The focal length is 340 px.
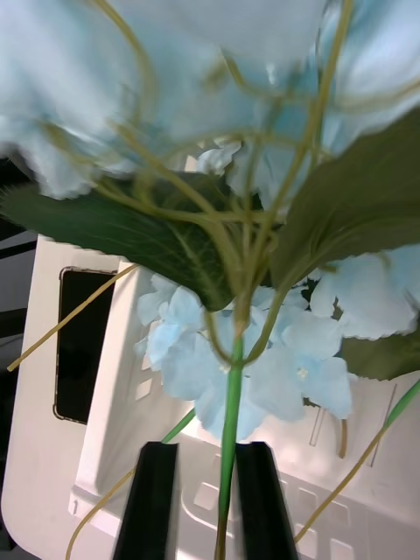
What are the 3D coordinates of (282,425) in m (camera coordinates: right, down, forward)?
(0.066, 0.130, 0.305)

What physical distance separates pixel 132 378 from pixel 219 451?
0.124 metres

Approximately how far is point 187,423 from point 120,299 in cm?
15.3

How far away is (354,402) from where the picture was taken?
28.5 cm

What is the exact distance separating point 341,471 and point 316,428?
1.59 inches

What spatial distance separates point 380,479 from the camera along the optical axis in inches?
11.06

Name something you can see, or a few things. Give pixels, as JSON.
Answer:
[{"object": "blue flower", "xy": [229, 411]}]

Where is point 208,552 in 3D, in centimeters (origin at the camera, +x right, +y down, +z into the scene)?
(0.0, 17.5, 21.8)

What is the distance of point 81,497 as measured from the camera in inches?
9.34

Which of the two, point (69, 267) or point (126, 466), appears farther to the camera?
point (69, 267)

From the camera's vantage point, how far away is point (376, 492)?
0.282 m

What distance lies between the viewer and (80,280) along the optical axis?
36.2cm

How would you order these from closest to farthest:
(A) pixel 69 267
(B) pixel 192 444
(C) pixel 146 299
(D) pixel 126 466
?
(C) pixel 146 299 → (D) pixel 126 466 → (B) pixel 192 444 → (A) pixel 69 267

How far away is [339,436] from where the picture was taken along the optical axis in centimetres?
29.0

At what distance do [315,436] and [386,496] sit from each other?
0.232 feet

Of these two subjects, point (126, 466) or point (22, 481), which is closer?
point (126, 466)

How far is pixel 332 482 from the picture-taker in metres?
0.292

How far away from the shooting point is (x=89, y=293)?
35.9 cm
